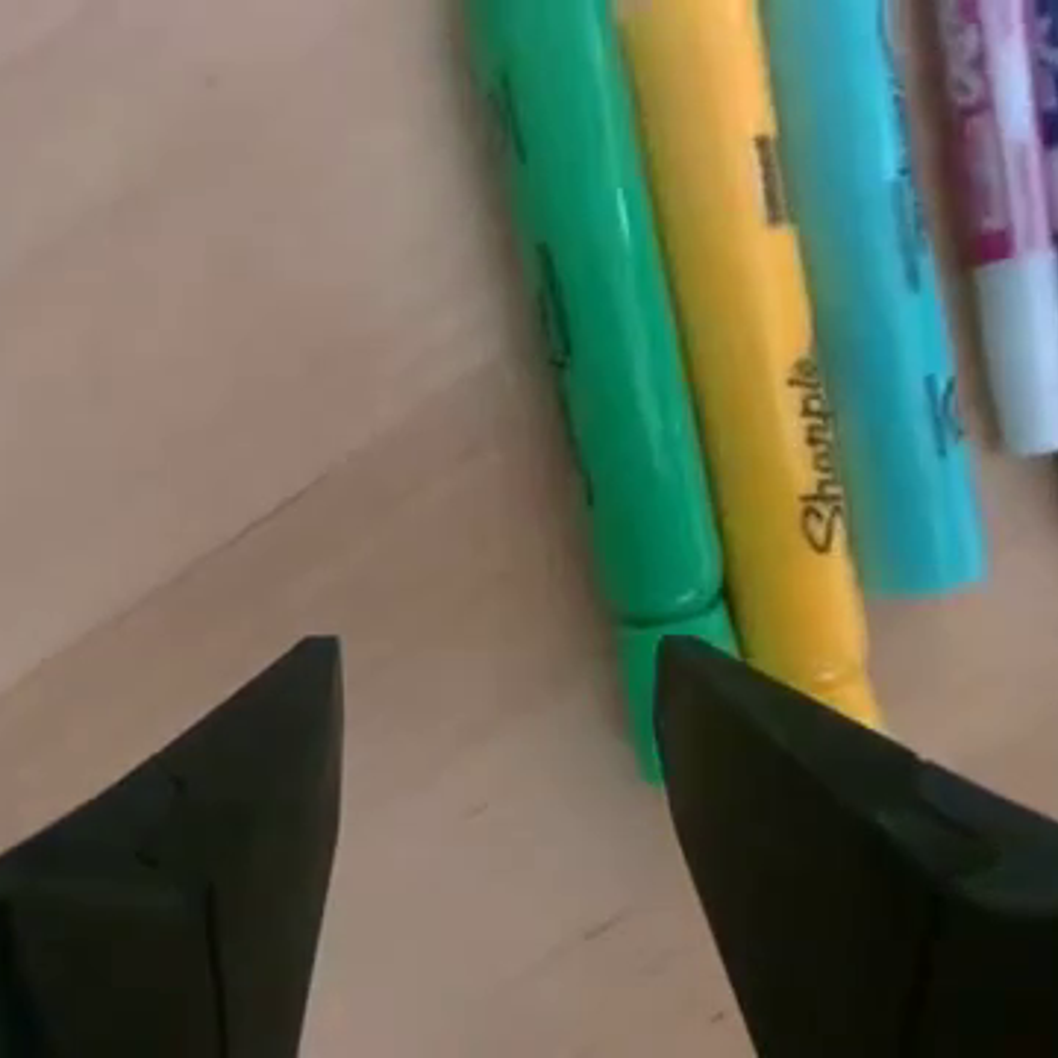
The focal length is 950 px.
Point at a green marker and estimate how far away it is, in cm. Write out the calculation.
Pixel: (548, 57)
Endpoints: (560, 390), (680, 361)
Size in pixels = √((680 − 560)² + (390 − 361)²) = 123 px
Physical size ≈ 1.7 cm
Depth = focal length × physical size / size in pixels = 950 × 1.7 / 123 = 13.1 cm
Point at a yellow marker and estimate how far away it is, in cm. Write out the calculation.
Pixel: (730, 230)
Endpoints: (694, 375), (812, 353)
Size in pixels = √((812 − 694)² + (375 − 353)²) = 120 px
Physical size ≈ 1.6 cm
Depth = focal length × physical size / size in pixels = 950 × 1.6 / 120 = 12.7 cm
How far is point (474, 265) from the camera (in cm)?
14.1
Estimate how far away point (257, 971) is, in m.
0.082
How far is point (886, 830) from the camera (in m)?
0.062
